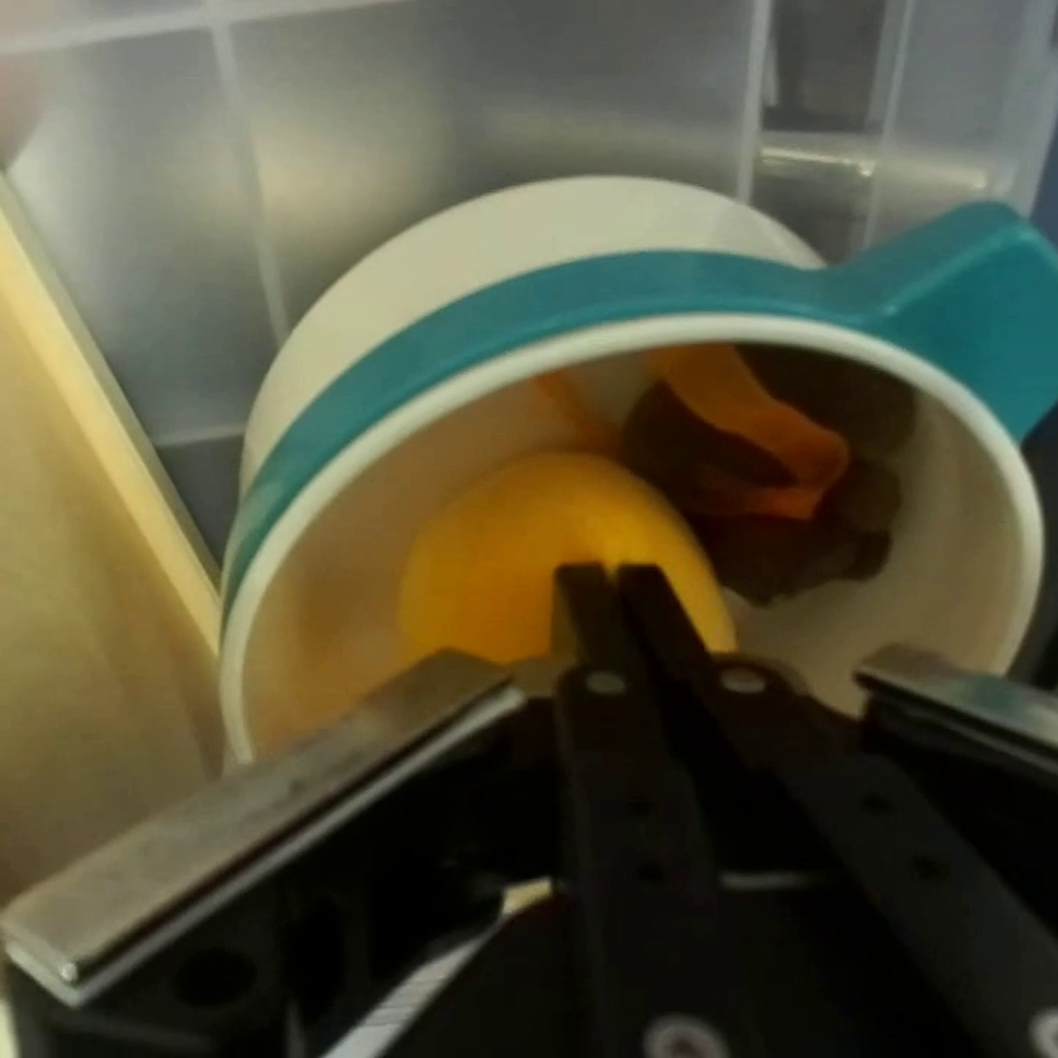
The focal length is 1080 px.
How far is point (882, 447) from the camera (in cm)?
17.1
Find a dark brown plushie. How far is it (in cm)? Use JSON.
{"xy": [779, 551], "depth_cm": 19.2}
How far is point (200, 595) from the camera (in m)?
0.210
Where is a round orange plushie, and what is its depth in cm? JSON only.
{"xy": [491, 545], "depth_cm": 17.8}
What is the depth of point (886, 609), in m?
0.185
